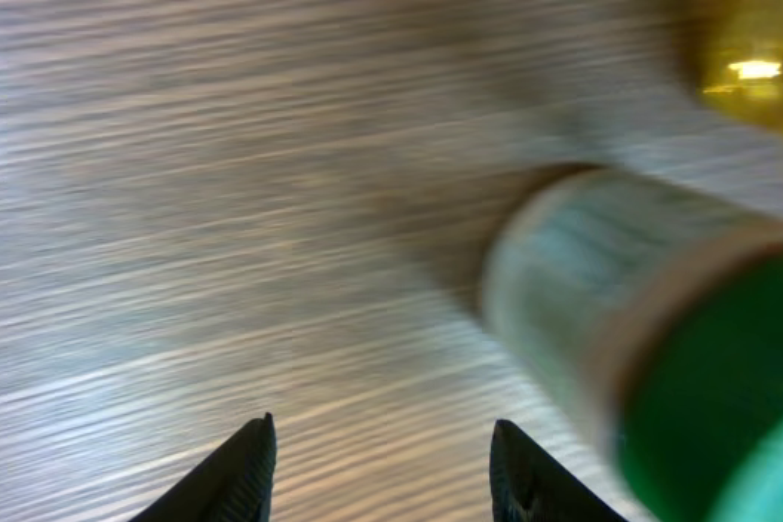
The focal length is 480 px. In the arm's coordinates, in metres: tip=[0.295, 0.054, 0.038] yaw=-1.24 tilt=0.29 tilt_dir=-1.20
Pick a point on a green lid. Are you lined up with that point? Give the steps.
Green lid: at (740, 445)
Where the gripper would land: (333, 318)
Gap right in the picture ≈ 0.051 m
Gap up in the picture ≈ 0.014 m (as if seen from straight overhead; perspective puts the point's pixel below the landing spot)
Picture right, in the arm's axes = (cos(yaw), sin(yaw)) = (cos(-1.24), sin(-1.24)) = (0.325, -0.946)
Picture up, in the arm's axes = (-sin(yaw), cos(yaw)) = (0.946, 0.325)
Move = gap right × picture right + gap up × picture up = 0.051 × (0.325, -0.946) + 0.014 × (0.946, 0.325) = (0.030, -0.044) m
Goal = tip + move = (0.295, 0.054) + (0.030, -0.044) = (0.325, 0.010) m
Length of the move = √(0.030² + (-0.044)²) = 0.053 m
Lined up (within 0.02 m)? 0.053 ≥ 0.02, so no
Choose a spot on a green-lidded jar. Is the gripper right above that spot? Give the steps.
Green-lidded jar: at (672, 303)
Where the gripper would land: (333, 318)
Gap right in the picture ≈ 0.054 m
Gap up in the picture ≈ 0.028 m
Picture right, in the arm's axes = (cos(yaw), sin(yaw)) = (cos(-1.24), sin(-1.24)) = (0.325, -0.946)
Picture up, in the arm's axes = (-sin(yaw), cos(yaw)) = (0.946, 0.325)
Move = gap right × picture right + gap up × picture up = 0.054 × (0.325, -0.946) + 0.028 × (0.946, 0.325) = (0.044, -0.042) m
Goal = tip + move = (0.295, 0.054) + (0.044, -0.042) = (0.339, 0.012) m
Length of the move = √(0.044² + (-0.042)²) = 0.061 m
Lined up (within 0.02 m)? 0.061 ≥ 0.02, so no
